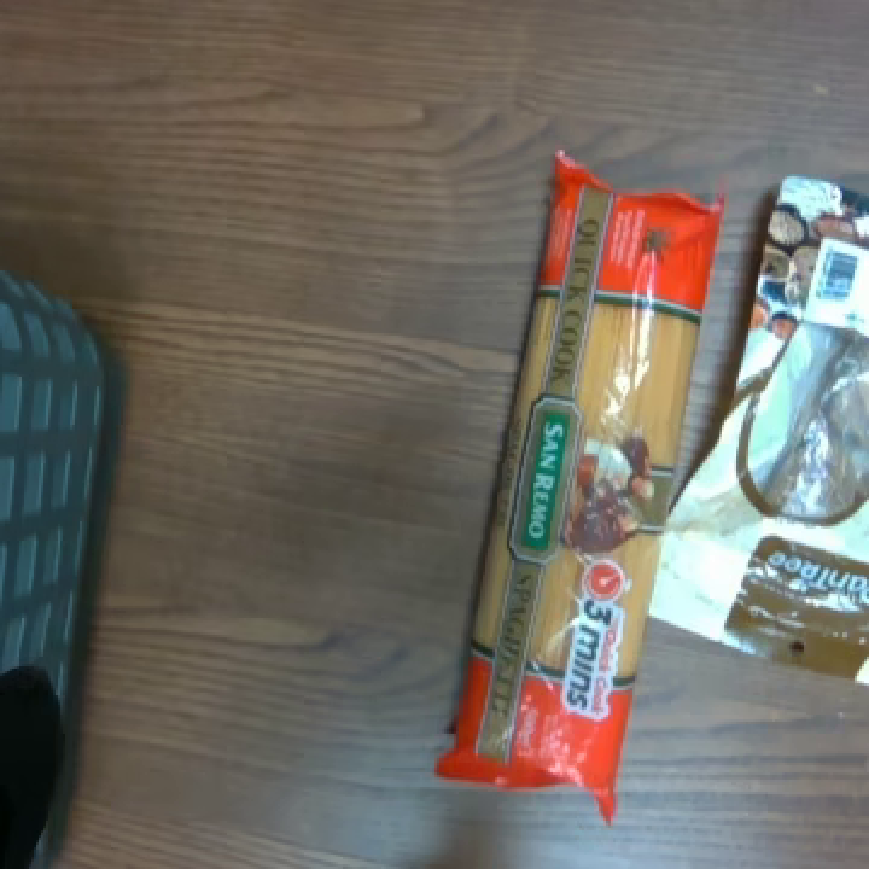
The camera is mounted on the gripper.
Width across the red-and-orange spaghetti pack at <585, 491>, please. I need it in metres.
0.083 m

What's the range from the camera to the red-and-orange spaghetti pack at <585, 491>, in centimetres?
36.9 cm

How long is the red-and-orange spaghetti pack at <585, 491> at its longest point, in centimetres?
28.7 cm

